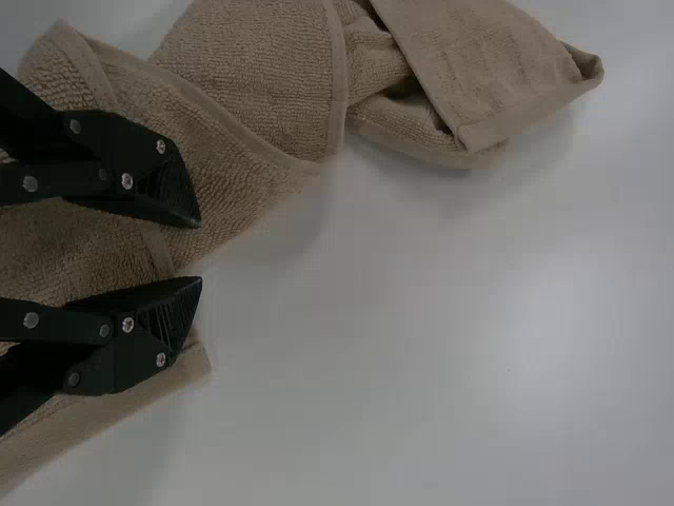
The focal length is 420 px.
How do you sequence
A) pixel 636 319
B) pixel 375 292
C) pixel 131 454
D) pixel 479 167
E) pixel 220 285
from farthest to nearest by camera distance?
pixel 636 319 → pixel 479 167 → pixel 375 292 → pixel 220 285 → pixel 131 454

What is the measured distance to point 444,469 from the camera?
223mm

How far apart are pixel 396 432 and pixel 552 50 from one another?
0.283m

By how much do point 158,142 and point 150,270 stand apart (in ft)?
0.190

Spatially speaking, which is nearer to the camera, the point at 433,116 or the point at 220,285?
the point at 220,285

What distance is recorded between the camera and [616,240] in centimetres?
32.0

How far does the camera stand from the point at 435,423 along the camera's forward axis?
22.8cm

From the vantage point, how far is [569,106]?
0.348 m

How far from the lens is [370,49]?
0.811ft

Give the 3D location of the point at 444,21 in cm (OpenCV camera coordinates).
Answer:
(6.7, -15.0, 27.0)

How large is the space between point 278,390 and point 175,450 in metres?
0.052

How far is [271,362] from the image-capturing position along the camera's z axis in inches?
8.12

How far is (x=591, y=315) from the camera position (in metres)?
0.290

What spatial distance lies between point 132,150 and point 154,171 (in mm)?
13

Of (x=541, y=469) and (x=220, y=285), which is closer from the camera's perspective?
(x=220, y=285)

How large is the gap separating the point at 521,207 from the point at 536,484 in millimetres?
177

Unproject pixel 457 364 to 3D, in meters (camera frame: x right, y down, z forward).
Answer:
(0.068, 0.067, 0.243)

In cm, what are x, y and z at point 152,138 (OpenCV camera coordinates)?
(-6.8, -4.0, 14.7)

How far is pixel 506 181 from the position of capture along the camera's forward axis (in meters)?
0.297

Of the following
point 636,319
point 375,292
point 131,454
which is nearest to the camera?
point 131,454

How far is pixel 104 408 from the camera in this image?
0.171 m

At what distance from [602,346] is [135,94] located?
0.321 meters

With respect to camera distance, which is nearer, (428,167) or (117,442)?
(117,442)
